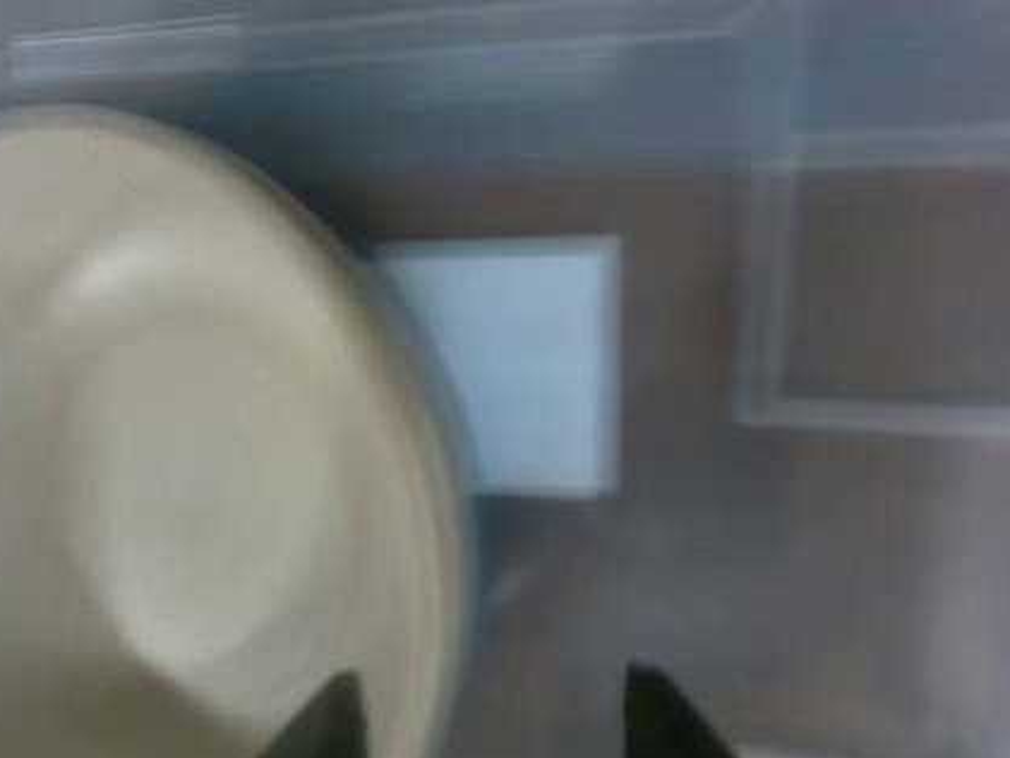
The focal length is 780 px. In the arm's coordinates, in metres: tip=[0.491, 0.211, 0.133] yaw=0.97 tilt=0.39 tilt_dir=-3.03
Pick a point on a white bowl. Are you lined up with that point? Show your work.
White bowl: at (137, 519)
Spot straight below the gripper: (601, 486)
Gap right in the image ≈ -0.145 m
Gap up in the image ≈ -0.015 m
Image right, in the arm's axes = (cos(yaw), sin(yaw)) = (cos(0.97), sin(0.97)) = (0.565, 0.825)
Image up, in the arm's axes = (-sin(yaw), cos(yaw)) = (-0.825, 0.565)
Move = gap right · image right + gap up · image up = -0.145 · (0.565, 0.825) + (-0.015) · (-0.825, 0.565) = (-0.070, -0.128) m
New position = tip + move = (0.491, 0.211) + (-0.070, -0.128) = (0.421, 0.083) m
Distance to move = √((-0.070)² + (-0.128)²) = 0.146 m
Lined up (within 0.02 m)? 0.146 ≥ 0.02, so no
